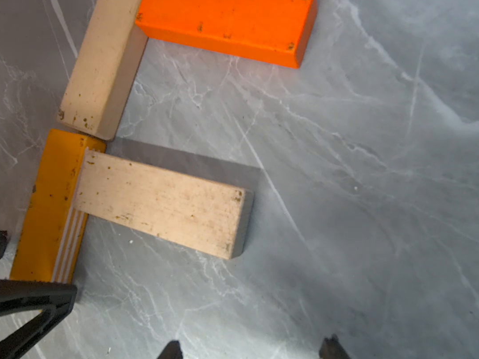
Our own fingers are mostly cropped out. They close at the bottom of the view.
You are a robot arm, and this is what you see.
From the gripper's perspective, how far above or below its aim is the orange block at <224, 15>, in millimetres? up: 93
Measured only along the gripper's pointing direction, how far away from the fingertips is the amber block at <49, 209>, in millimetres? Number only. 71
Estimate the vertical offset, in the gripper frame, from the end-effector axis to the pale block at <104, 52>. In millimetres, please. up: 77
